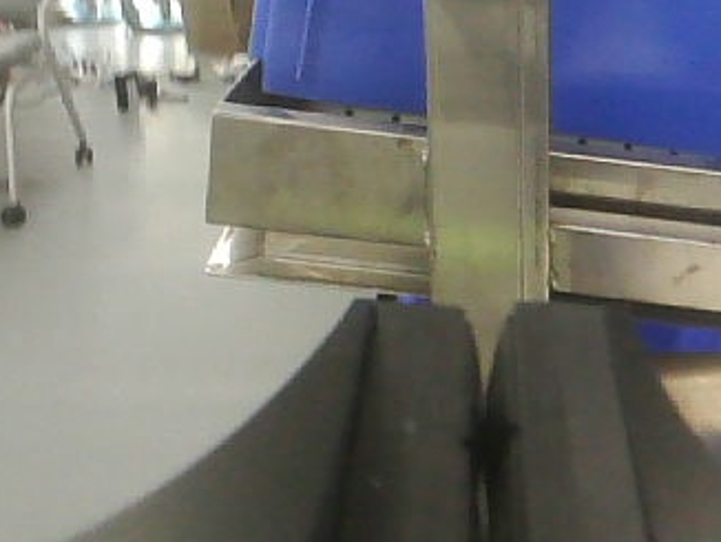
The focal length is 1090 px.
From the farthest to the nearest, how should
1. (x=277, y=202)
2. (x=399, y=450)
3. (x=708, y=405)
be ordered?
(x=277, y=202) > (x=708, y=405) > (x=399, y=450)

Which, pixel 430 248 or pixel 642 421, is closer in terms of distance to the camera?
pixel 642 421

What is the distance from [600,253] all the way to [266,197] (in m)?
0.191

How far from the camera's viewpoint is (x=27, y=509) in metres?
1.833

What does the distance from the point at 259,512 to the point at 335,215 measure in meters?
0.552

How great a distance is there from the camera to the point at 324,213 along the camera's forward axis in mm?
630

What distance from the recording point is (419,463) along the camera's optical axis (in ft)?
0.299

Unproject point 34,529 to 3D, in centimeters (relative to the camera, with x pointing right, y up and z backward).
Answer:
(-49.1, -38.5, -178.8)

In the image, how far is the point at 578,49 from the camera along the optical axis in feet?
2.125

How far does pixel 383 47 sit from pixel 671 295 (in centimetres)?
21.8

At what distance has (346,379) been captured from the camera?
0.331 ft

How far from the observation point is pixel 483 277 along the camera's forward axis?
58.3 centimetres

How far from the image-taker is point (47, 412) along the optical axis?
6.881ft

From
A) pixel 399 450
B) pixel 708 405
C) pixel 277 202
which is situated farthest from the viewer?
pixel 277 202

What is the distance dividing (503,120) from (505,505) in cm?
47.7

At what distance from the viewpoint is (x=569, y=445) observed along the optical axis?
0.089 meters

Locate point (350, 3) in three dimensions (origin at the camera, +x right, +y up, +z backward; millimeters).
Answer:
(-7, 156, -626)

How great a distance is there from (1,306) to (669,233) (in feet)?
7.127

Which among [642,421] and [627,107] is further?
[627,107]

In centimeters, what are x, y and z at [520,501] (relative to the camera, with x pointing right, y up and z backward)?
(1.2, -1.7, -8.5)

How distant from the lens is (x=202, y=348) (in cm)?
229.2

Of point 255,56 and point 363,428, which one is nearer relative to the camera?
point 363,428
